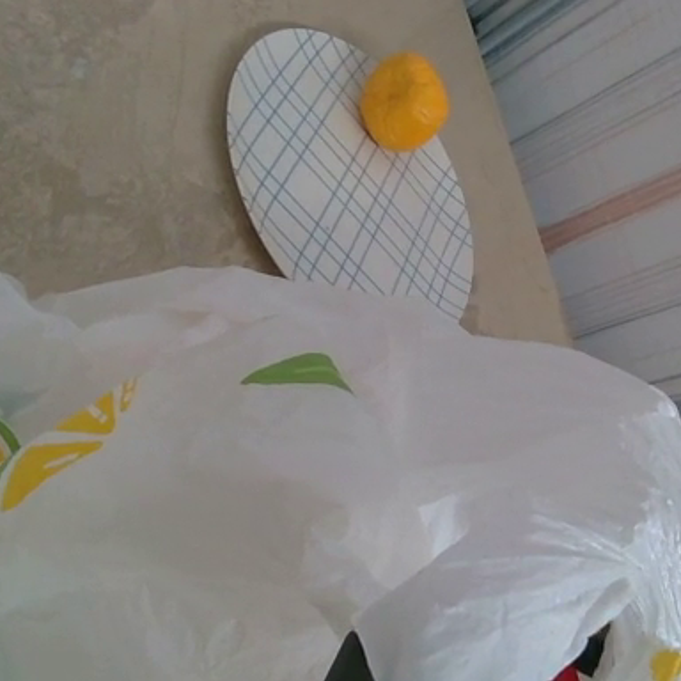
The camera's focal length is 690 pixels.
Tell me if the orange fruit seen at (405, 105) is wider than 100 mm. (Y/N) N.
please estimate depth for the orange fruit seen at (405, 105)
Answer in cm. 51.2 cm.
